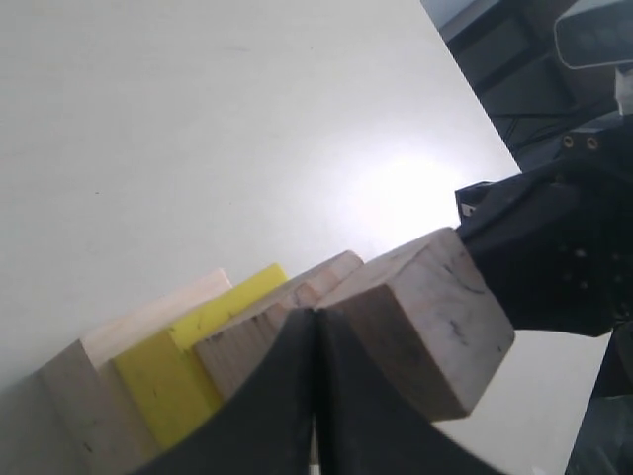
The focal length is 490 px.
1. Does the spot at pixel (193, 37) appear deeper in the image than the spot at pixel (68, 221)?
yes
2. How far back from the lens is the spot at pixel (241, 332)? Use a full sentence.
The camera depth at the spot at pixel (241, 332) is 15.1 cm.
3. What's the depth of the spot at pixel (318, 238) in this frame? Use a full sentence.
The spot at pixel (318, 238) is at a depth of 44.2 cm.
